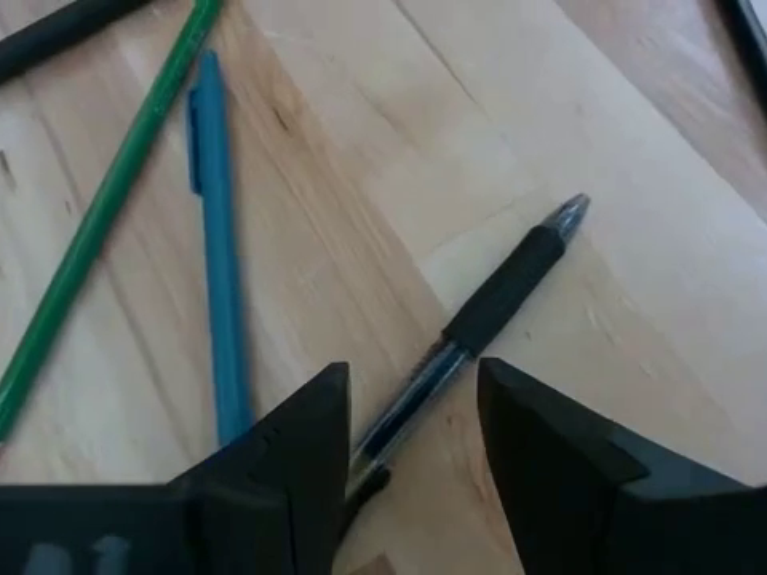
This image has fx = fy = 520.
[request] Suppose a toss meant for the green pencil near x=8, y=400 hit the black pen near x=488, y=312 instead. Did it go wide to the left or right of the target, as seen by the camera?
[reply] right
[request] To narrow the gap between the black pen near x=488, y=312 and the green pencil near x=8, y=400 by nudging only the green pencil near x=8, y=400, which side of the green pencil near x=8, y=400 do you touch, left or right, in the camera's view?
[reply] left
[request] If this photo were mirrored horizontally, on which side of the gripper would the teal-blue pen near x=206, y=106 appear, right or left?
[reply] right
